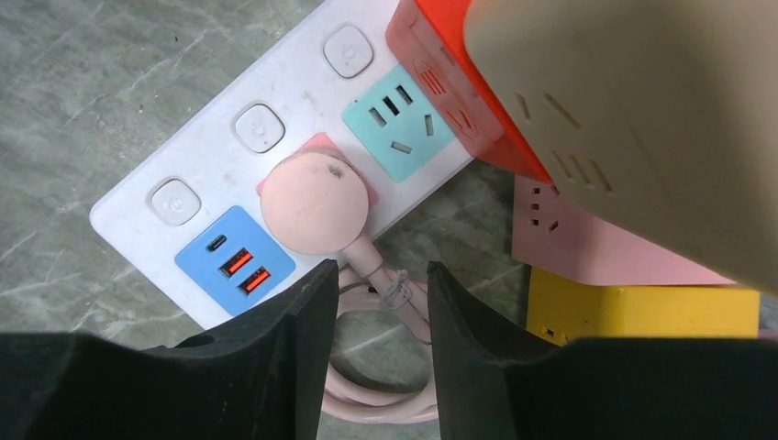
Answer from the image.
Moving the white power strip @ [287, 98] and the red cube adapter @ [439, 46] only sideways so that one eclipses the other as seen from the camera, which does the eclipsing, the white power strip @ [287, 98] or the red cube adapter @ [439, 46]?
[A] the red cube adapter
[B] the white power strip
A
By the rule that equal-sized things look smaller with distance, which of two equal-sized objects at these positions would seem smallest, the red cube adapter @ [439, 46] or the white power strip @ [287, 98]?
[A] the red cube adapter
[B] the white power strip
B
Which side of the white power strip @ [287, 98], left or right as the camera sees it, would you poke so that it slides closer to the red cube adapter @ [439, 46]?
[A] left
[B] right
A
Suppose a toss meant for the red cube adapter @ [439, 46] hit the white power strip @ [287, 98] instead. Did it go wide to the right or left of the target, as seen by the camera?
[A] left
[B] right
A
